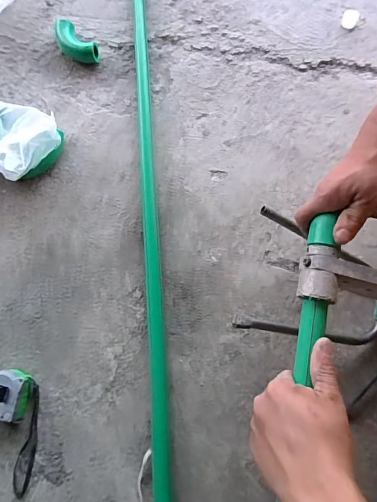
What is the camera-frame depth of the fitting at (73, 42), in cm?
71.7
